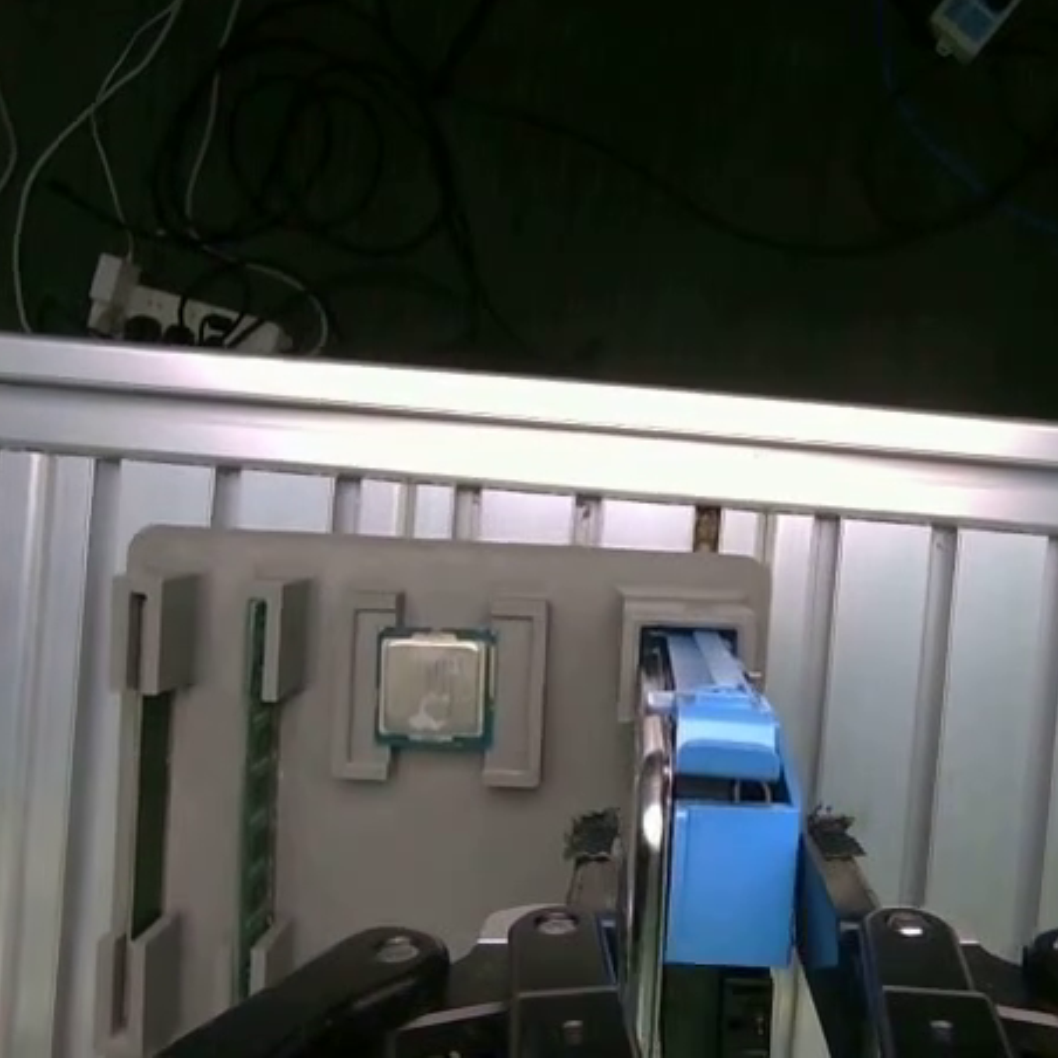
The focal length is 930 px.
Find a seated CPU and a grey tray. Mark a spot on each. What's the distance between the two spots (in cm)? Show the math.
Seated CPU: pixel (436, 689), depth ≈ 28.8 cm
Grey tray: pixel (216, 614), depth ≈ 29.6 cm
Offset across the image ≈ 7.6 cm
Depth offset = 29.6 - 28.8 = 0.8 cm
Total distance = √(offset across the image² + depth offset²) = √(7.6² + 0.8²) = 7.6 cm
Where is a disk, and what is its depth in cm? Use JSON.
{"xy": [726, 743], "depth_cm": 15.4}
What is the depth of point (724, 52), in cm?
112.2
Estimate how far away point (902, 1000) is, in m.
0.093
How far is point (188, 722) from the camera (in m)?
0.298
